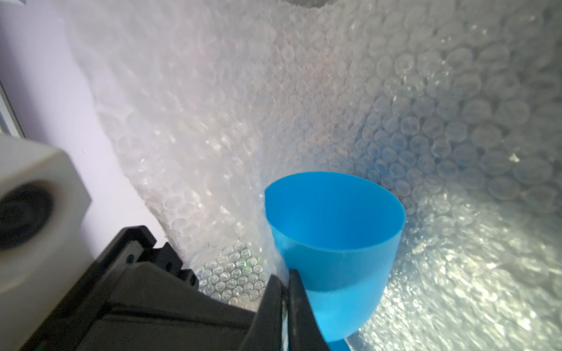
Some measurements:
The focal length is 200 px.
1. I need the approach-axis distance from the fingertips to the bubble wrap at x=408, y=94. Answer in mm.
55
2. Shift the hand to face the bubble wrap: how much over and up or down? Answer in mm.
right by 70 and up by 74
